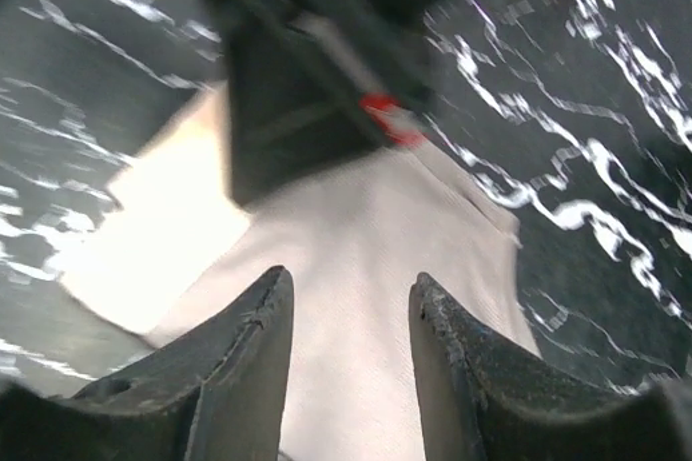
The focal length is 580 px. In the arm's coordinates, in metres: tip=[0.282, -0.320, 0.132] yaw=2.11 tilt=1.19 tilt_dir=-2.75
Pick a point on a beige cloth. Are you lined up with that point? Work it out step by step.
Beige cloth: pixel (386, 219)
Spot straight below the gripper: (259, 323)
Offset right in the picture ≈ 0.061 m
Offset up in the picture ≈ 0.053 m
Picture right, in the arm's axes = (cos(yaw), sin(yaw)) = (cos(2.11), sin(2.11)) = (-0.513, 0.858)
Picture up, in the arm's axes = (-sin(yaw), cos(yaw)) = (-0.858, -0.513)
Move = offset right · picture right + offset up · picture up = 0.061 · (-0.513, 0.858) + 0.053 · (-0.858, -0.513) = (-0.077, 0.025) m
New position = tip + move = (0.282, -0.320) + (-0.077, 0.025) = (0.205, -0.295) m
Distance to move = √((-0.077)² + 0.025²) = 0.081 m
Lined up (within 0.02 m)? 0.081 ≥ 0.02, so no
